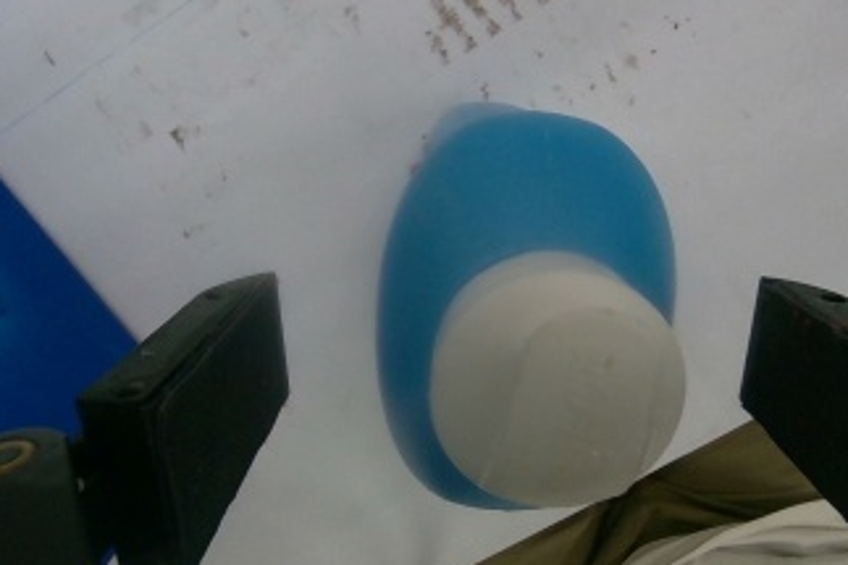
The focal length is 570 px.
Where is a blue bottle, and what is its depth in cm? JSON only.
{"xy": [518, 214], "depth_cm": 8.4}
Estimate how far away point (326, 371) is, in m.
0.272
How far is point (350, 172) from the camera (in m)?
0.248
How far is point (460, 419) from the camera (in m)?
0.070
